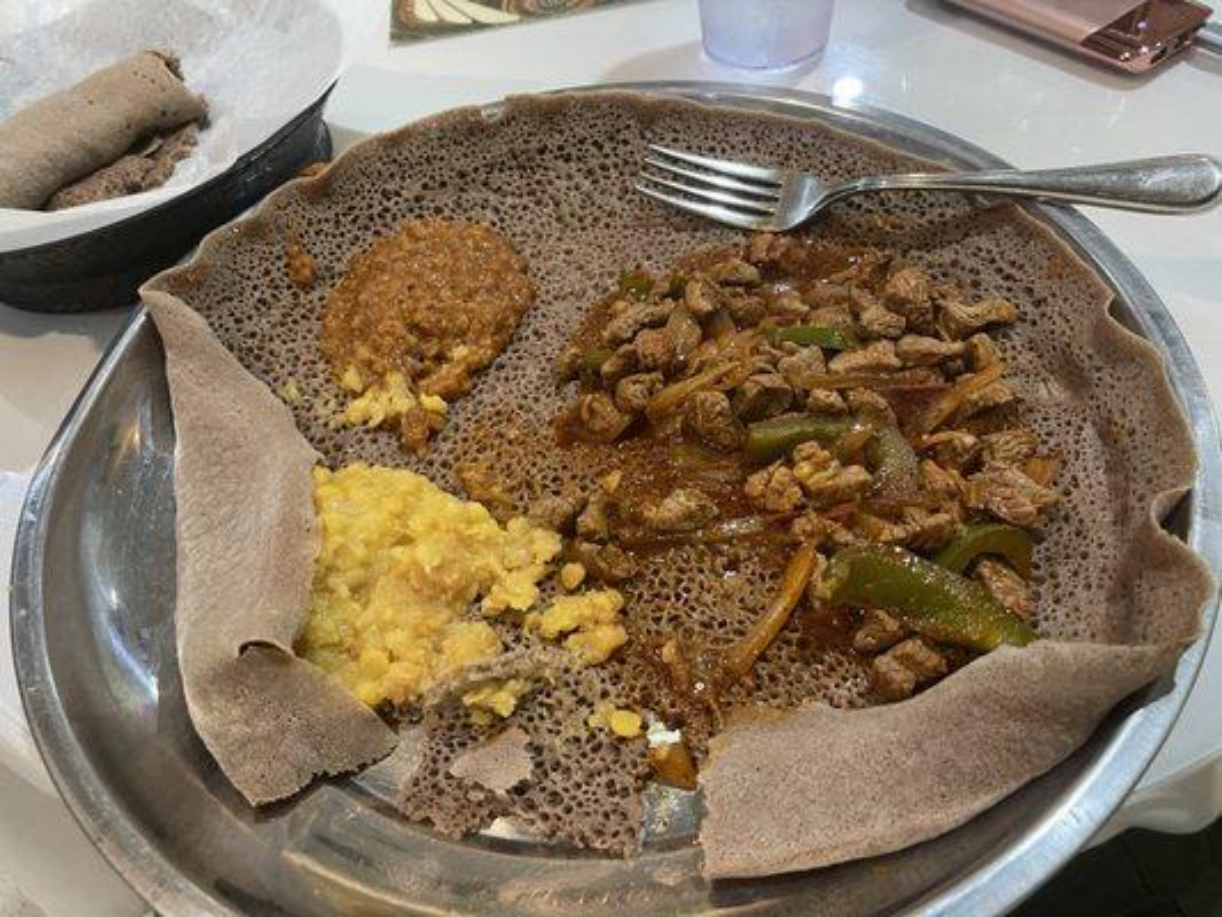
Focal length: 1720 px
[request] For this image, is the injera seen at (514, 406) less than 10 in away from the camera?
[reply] No
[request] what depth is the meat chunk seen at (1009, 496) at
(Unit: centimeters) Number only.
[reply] 48.7
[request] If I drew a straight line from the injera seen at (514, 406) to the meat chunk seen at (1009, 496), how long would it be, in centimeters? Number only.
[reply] 15.9
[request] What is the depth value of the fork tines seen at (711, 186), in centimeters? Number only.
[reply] 57.5
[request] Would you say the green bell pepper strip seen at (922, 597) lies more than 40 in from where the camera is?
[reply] No
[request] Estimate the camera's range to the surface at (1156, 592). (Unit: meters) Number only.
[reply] 0.448
